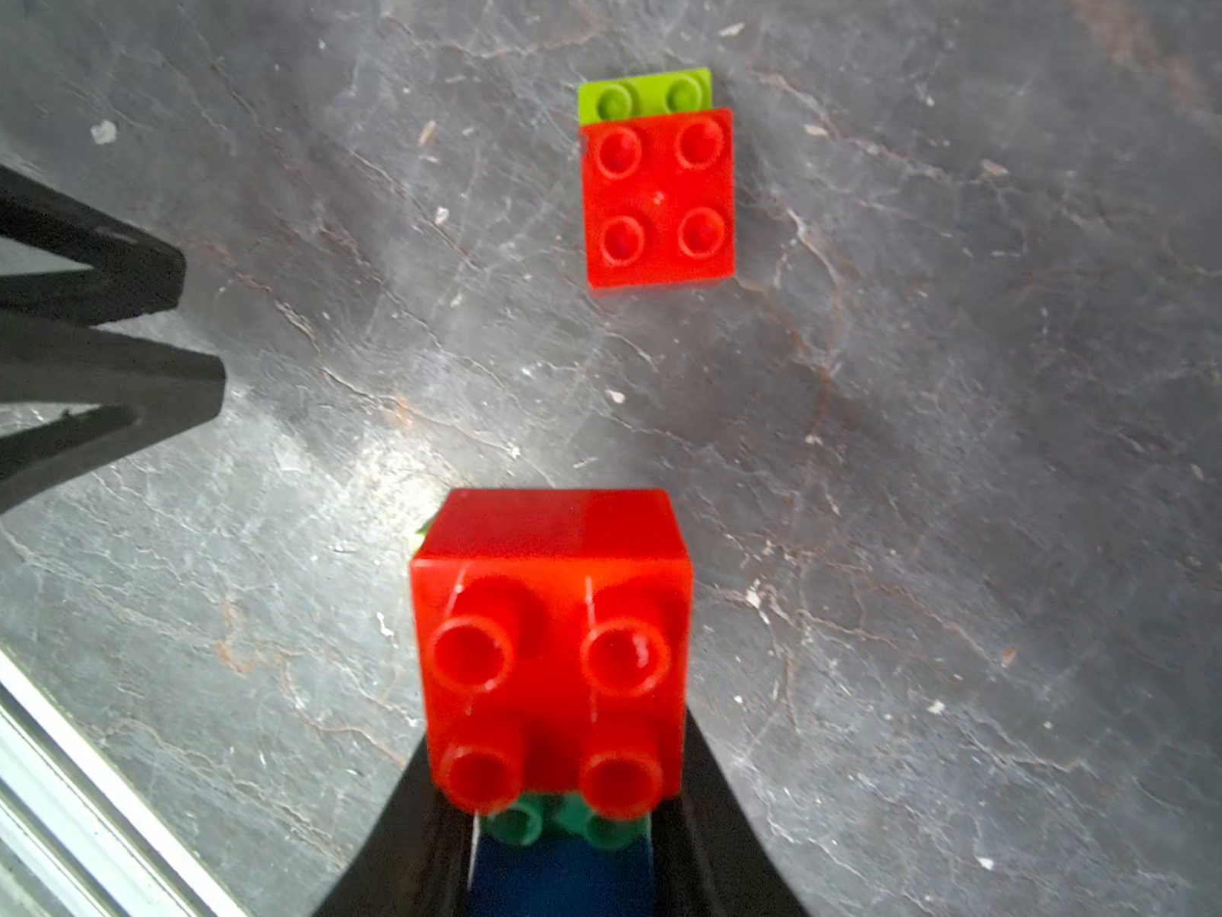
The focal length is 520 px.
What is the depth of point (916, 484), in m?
0.150
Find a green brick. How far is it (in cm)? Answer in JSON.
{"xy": [667, 92], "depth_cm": 12.2}
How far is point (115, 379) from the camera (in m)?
0.093
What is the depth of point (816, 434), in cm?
15.0
